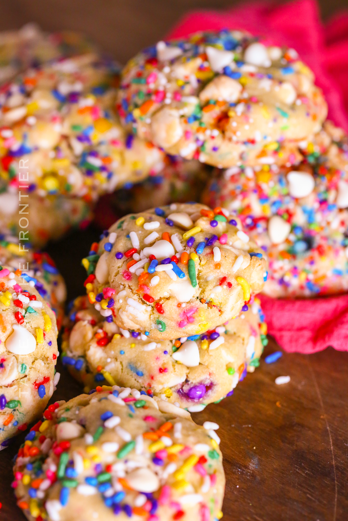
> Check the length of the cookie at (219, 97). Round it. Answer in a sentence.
The longest visible dimension of the cookie at (219, 97) is 7cm.
